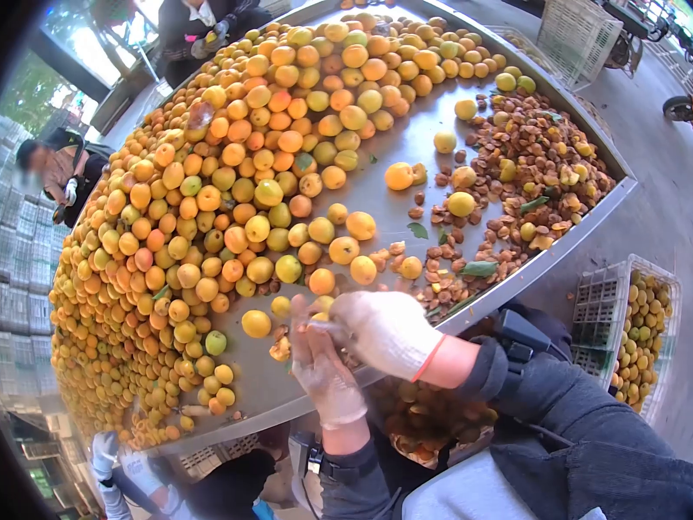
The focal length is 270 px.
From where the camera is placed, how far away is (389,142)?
1.581ft

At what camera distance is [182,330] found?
16.57 inches

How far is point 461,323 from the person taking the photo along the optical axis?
0.329 m

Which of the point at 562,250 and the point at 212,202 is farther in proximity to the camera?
the point at 212,202

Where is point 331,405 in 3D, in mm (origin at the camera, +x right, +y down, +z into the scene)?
(-19, 152, 251)

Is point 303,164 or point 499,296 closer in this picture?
point 499,296

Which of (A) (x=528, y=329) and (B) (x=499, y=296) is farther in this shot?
(B) (x=499, y=296)

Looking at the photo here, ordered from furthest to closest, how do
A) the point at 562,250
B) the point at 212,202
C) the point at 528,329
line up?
the point at 212,202 > the point at 562,250 > the point at 528,329

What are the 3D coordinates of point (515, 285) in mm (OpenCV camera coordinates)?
(236, 35, 320)

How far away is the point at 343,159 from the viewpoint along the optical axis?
0.448m

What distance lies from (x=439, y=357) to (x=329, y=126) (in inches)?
15.94

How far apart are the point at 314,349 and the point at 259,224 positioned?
0.241 meters

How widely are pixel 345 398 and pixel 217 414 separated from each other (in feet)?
1.192

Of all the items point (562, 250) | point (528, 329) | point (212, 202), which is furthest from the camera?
point (212, 202)

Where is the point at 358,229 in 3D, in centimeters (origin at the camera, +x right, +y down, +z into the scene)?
(1.8, -4.8, 40.9)

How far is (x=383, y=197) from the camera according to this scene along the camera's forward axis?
45.1 centimetres

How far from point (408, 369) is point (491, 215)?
1.005 feet

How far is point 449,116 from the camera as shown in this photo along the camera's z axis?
488mm

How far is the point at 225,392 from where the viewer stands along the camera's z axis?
424 mm

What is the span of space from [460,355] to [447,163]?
0.336m

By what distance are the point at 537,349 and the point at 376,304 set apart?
195 millimetres

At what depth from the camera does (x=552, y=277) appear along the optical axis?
71.8 cm

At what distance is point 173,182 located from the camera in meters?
0.398
